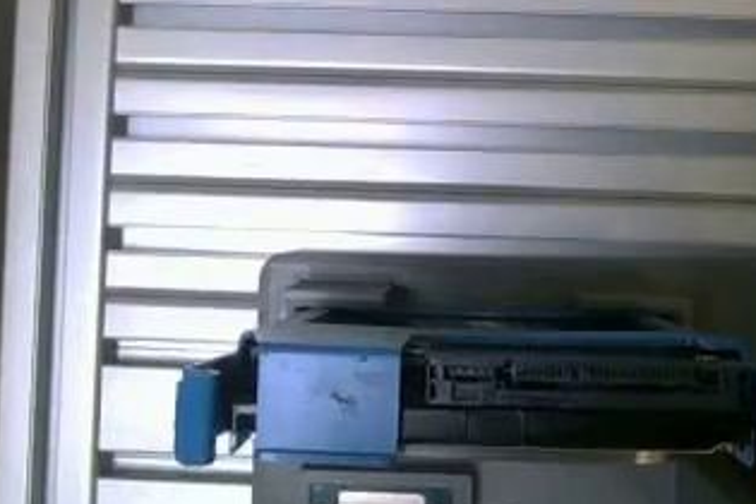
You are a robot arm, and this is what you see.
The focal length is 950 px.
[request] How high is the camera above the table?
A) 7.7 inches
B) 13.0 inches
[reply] B
